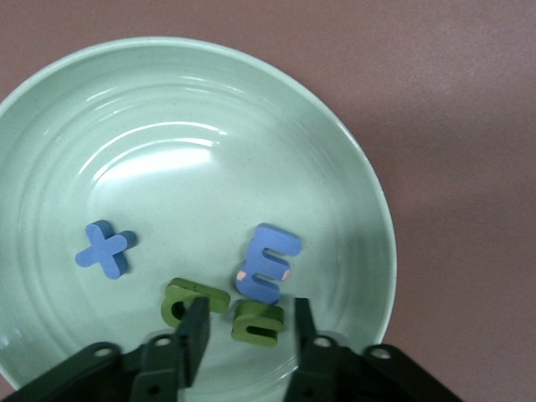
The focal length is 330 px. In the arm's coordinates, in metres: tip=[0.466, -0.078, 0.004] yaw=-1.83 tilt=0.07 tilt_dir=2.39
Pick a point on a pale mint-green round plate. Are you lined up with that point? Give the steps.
Pale mint-green round plate: at (182, 141)
Spot straight below the gripper: (250, 327)
Error right in the image ≈ -0.030 m
Error up in the image ≈ 0.093 m
Image right, in the arm's axes = (cos(yaw), sin(yaw)) = (cos(-1.83), sin(-1.83)) = (-0.256, -0.967)
Image up, in the arm's axes = (-sin(yaw), cos(yaw)) = (0.967, -0.256)
Move = error right × image right + error up × image up = -0.030 × (-0.256, -0.967) + 0.093 × (0.967, -0.256) = (0.098, 0.005) m
Goal = tip + move = (0.466, -0.078) + (0.098, 0.005) = (0.564, -0.073) m
Distance to move = √(0.098² + 0.005²) = 0.098 m
Lined up (within 0.02 m)? 0.098 ≥ 0.02, so no
